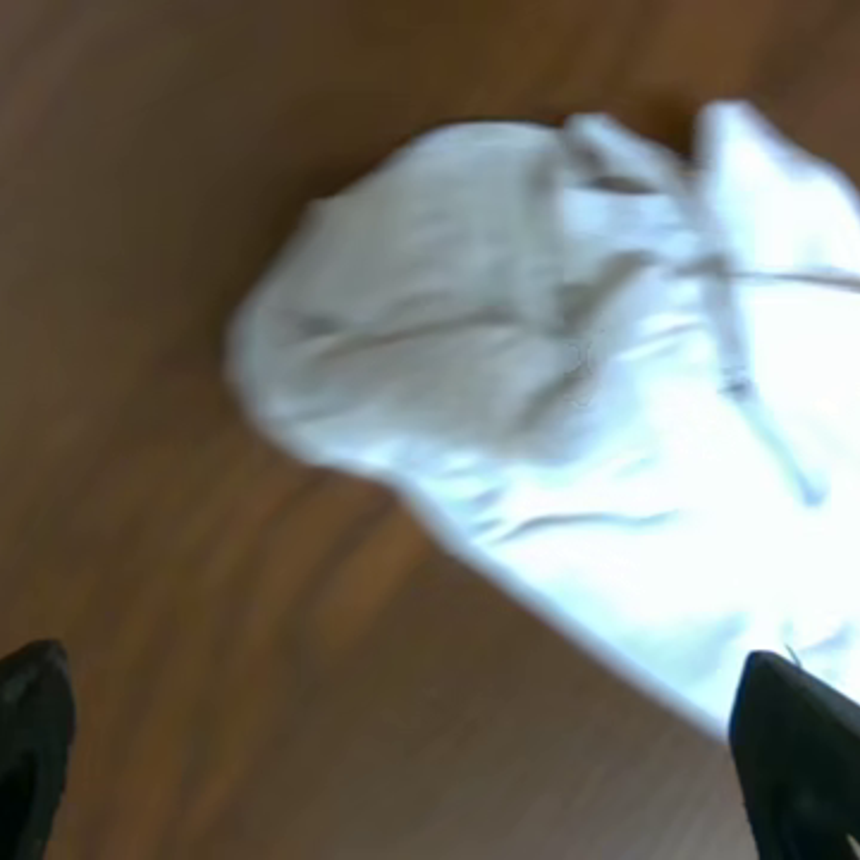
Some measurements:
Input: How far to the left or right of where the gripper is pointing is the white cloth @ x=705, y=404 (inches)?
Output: I'd say 3.2 inches right.
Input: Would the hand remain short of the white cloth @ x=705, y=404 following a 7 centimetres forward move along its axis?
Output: Yes.
